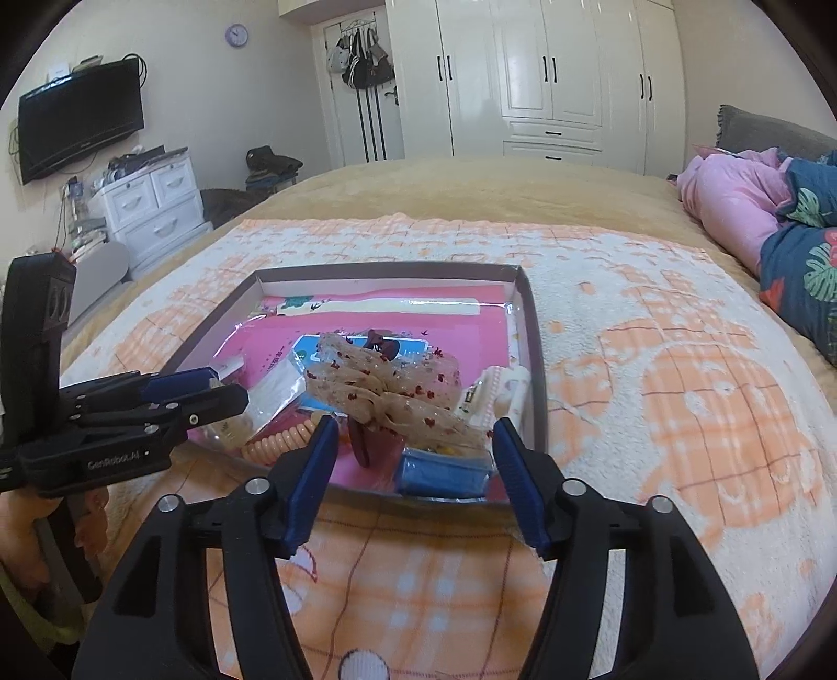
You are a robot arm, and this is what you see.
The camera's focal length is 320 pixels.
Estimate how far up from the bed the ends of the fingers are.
The drop is 5.7 cm.
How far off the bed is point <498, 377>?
It's 2.5 cm up.
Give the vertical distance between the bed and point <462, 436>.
Its height is 3.7 cm.
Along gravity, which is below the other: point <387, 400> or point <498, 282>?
It's point <498, 282>.
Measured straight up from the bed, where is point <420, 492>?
Its height is 2.9 cm.
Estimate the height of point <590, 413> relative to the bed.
Its height is 0.0 cm.
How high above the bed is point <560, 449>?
Its height is 0.0 cm.
